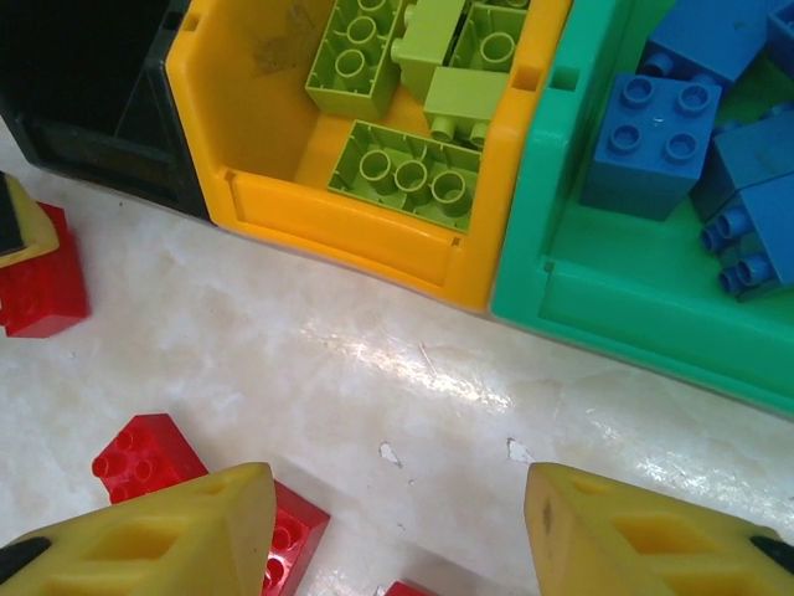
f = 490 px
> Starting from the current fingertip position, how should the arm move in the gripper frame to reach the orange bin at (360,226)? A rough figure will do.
left 1 inch, up 1 inch and forward 4 inches
